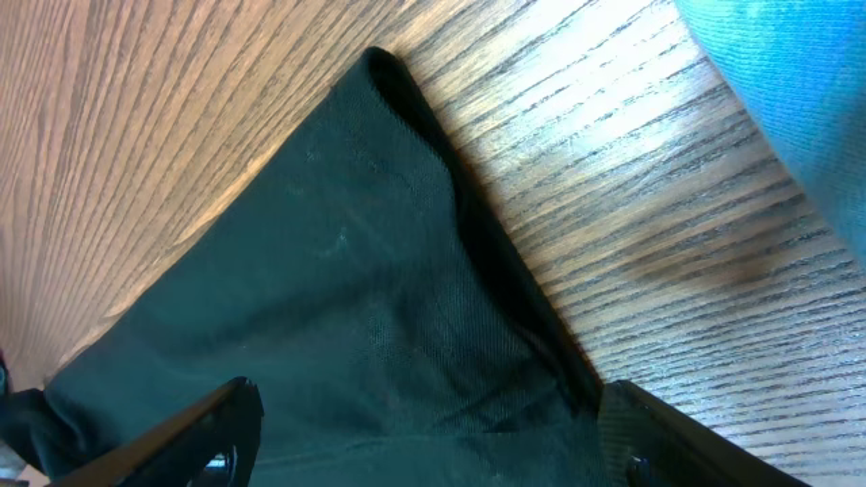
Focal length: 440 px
Horizontally, the black cloth seen at (353, 295) is offset from the gripper to the left.
The remaining forward travel before the fingers are even with the black cloth seen at (353, 295) is 0.064 metres.
